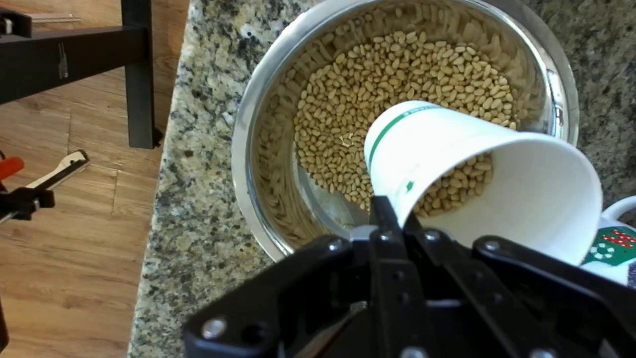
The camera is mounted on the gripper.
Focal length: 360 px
<question>how far away is the shiny metal bowl at column 242, row 154 from the camera in this shot
(1) 0.149m
(2) 0.090m
(3) 0.248m
(4) 0.054m</question>
<answer>(3) 0.248m</answer>
<question>The spot at column 345, row 183 or the white paper cup at column 437, row 136, which one's closer?
(1) the spot at column 345, row 183
(2) the white paper cup at column 437, row 136</question>
<answer>(2) the white paper cup at column 437, row 136</answer>
<question>I'd like the distance from the camera to the spot at column 197, row 82.
(1) 0.464m
(2) 0.736m
(3) 0.185m
(4) 0.293m</question>
<answer>(4) 0.293m</answer>
<question>Say which is nearer to the lens: the spot at column 490, row 209 or the spot at column 340, row 143.
(1) the spot at column 490, row 209
(2) the spot at column 340, row 143</question>
<answer>(1) the spot at column 490, row 209</answer>
<question>Does the camera see the spot at column 61, row 277 at a greater distance than the spot at column 7, row 115?
(1) No
(2) Yes</question>
<answer>(2) Yes</answer>
<question>Is the separation between the spot at column 235, row 187 and the camera under 0.5m?
(1) No
(2) Yes</question>
<answer>(2) Yes</answer>
